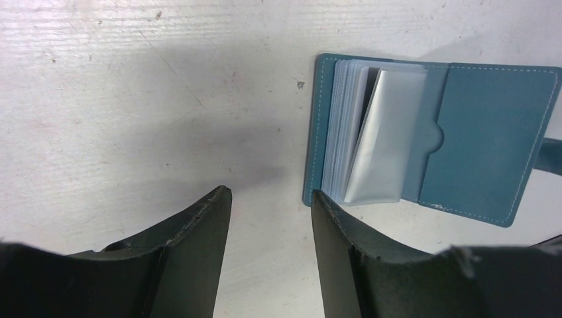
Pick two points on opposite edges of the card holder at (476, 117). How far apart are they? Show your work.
Physical size ~ 13.5 cm
Edge pixels: (310, 133), (541, 147)
Size in pixels = sqrt((541 - 310)**2 + (147 - 133)**2) = 231 px
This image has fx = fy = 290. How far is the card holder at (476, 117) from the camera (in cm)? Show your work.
Distance from the camera = focal length * physical size / size in pixels = 290 * 13.5 / 231 = 16.9 cm
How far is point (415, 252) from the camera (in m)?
0.072
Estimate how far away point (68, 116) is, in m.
0.140
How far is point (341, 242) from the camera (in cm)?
7.9
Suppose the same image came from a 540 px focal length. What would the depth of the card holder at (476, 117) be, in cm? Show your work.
Distance from the camera = focal length * physical size / size in pixels = 540 * 13.5 / 231 = 31.6 cm
